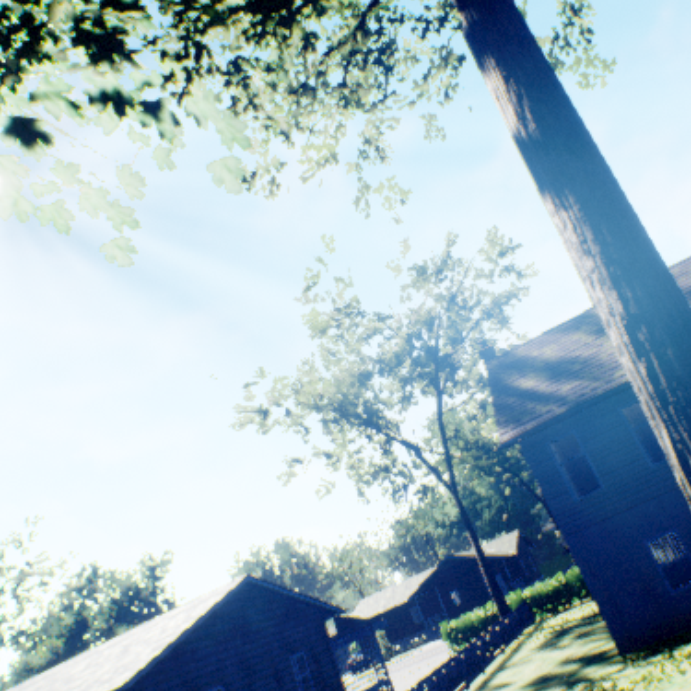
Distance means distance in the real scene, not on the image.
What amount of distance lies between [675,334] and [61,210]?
8.75 meters

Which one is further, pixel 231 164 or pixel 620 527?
pixel 620 527

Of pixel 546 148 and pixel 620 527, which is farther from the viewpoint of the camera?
pixel 620 527

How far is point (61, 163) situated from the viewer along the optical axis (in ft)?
30.2

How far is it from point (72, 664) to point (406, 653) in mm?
41327

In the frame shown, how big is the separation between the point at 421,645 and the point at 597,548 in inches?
1880

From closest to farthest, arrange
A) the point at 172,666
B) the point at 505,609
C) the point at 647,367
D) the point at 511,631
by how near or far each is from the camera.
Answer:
the point at 647,367, the point at 172,666, the point at 511,631, the point at 505,609

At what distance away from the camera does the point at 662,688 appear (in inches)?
464

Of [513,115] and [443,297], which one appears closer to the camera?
[513,115]

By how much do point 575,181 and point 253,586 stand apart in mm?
22805

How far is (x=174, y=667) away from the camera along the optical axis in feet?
60.6

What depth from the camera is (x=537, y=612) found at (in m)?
34.7

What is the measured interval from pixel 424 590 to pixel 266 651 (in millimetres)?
41206

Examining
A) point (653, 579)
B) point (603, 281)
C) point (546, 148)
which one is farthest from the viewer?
point (653, 579)

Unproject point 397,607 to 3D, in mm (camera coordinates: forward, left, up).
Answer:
(65294, -6060, -29040)

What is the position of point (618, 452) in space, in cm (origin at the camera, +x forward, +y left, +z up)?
(1748, -853, -332)

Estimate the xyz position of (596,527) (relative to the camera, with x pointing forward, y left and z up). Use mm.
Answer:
(17265, -7713, -5572)

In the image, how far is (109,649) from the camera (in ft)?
74.0

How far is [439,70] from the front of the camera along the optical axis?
960 centimetres

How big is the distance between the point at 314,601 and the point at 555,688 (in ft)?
38.7

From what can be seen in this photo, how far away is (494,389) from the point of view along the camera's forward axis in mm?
22623

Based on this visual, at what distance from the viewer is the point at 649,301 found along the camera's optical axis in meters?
3.19

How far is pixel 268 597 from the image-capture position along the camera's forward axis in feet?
78.0
